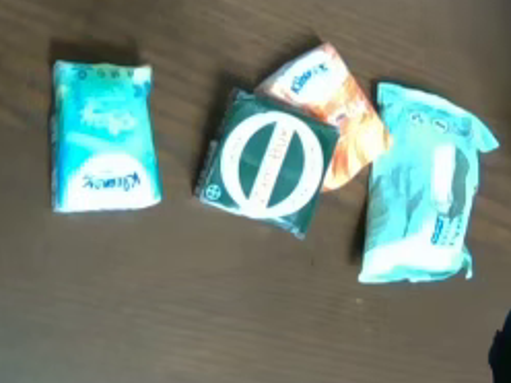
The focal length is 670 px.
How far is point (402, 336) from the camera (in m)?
0.41
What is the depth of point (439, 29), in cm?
46.9
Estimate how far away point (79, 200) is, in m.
0.33
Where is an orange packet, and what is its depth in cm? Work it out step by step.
Position in the image: (312, 85)
Edges: (292, 62), (362, 169)
Span in the image = sqrt((362 - 292)**2 + (169 - 62)**2) = 128 px
Real span ~ 7.4 cm
Distance = focal length * real span / span in the image = 670 * 7.4 / 128 = 38.7 cm
